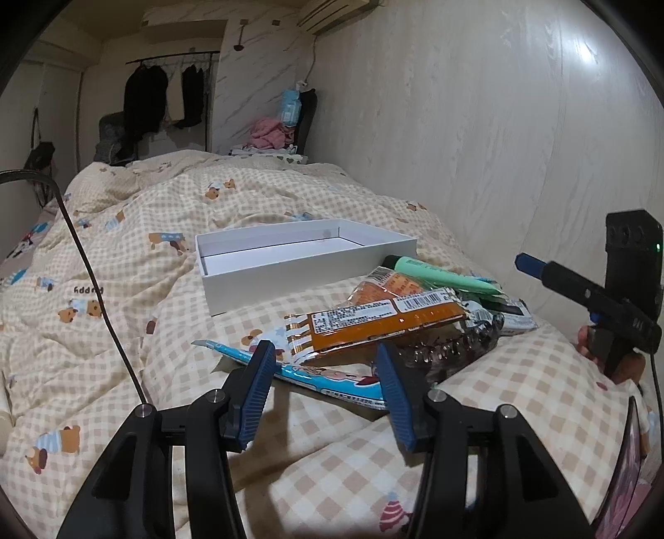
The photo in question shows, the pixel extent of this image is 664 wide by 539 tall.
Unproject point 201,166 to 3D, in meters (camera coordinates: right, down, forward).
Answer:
(-0.559, -0.528, 0.961)

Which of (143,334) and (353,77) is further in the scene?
(353,77)

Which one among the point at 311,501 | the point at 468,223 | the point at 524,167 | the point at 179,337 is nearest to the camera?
the point at 311,501

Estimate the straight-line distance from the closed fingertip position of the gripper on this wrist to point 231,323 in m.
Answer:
0.095

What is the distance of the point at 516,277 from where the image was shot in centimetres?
55.7

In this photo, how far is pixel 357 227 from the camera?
430mm

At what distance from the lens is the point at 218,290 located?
21.1 centimetres

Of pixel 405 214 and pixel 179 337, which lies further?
pixel 405 214

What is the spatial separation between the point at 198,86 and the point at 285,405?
2.444 m

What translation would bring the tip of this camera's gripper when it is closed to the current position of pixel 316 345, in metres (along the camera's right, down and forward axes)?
(-0.006, 0.005, 0.029)

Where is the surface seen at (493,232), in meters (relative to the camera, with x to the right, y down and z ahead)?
(0.480, -0.147, 0.606)

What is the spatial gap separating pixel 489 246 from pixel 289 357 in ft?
2.302

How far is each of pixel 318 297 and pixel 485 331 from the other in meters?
0.145

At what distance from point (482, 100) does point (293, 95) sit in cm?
125.2

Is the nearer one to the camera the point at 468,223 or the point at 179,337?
the point at 179,337

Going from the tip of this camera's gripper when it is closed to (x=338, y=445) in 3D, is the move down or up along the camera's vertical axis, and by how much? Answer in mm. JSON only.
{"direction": "down", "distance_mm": 37}

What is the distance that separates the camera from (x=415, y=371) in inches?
3.55

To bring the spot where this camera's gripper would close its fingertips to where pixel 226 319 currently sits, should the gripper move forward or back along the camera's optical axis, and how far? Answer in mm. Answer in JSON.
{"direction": "forward", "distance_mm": 64}

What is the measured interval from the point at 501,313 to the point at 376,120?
108.4 centimetres

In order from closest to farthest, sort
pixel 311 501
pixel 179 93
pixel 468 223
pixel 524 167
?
pixel 311 501, pixel 524 167, pixel 468 223, pixel 179 93

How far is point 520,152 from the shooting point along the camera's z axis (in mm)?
462

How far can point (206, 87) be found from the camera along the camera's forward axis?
154.4 cm

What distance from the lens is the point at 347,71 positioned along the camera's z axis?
1.047m

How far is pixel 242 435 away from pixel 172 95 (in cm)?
238.5

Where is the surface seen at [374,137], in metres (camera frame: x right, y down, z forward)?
(0.219, -0.659, 1.001)

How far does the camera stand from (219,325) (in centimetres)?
18.8

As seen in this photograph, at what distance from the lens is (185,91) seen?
1.416m
